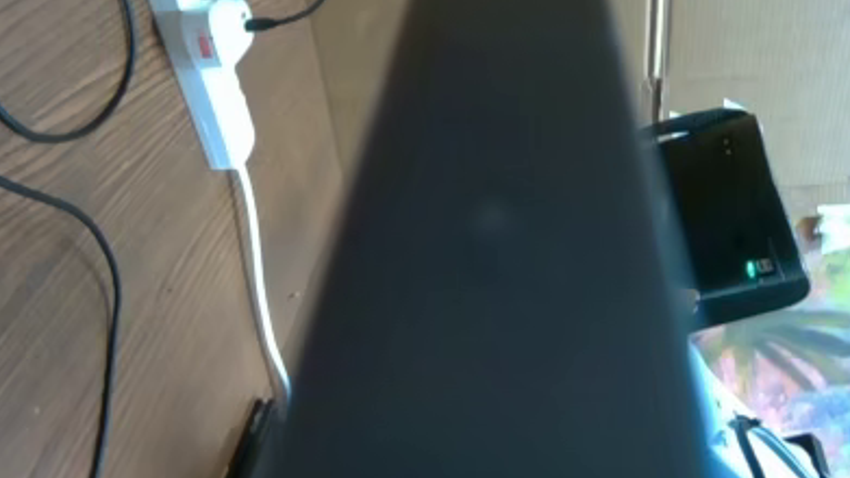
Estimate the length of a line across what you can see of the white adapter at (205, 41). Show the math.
True size ≈ 6.1 cm
Edges: (170, 55), (243, 28)
Size in pixels = √((243 − 170)² + (55 − 28)²) = 78 px
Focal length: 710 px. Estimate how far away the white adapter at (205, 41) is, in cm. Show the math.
Depth = focal length × true size ÷ size in pixels = 710 × 6.1 ÷ 78 = 55.5 cm
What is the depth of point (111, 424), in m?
0.465
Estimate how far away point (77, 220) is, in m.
0.442
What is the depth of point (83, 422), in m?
0.438
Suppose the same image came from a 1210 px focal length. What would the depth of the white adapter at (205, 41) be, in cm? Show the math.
Depth = focal length × true size ÷ size in pixels = 1210 × 6.1 ÷ 78 = 94.6 cm
